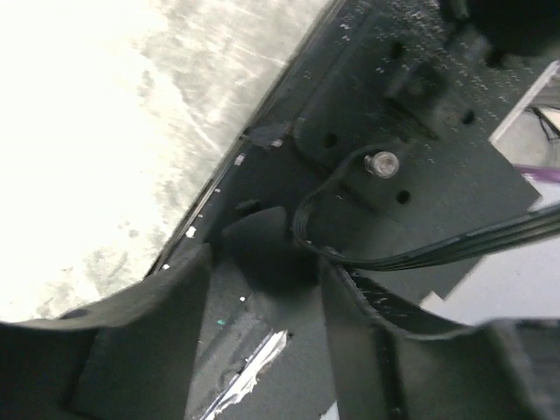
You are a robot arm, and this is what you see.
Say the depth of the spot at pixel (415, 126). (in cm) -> 13.3 cm
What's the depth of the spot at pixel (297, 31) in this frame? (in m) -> 0.127 m
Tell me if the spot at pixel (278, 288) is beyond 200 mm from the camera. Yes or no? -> No
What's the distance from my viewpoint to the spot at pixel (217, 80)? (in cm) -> 13.0 cm
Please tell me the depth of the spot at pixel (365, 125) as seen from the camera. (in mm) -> 132 mm
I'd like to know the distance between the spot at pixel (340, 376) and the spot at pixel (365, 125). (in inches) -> 3.5 in
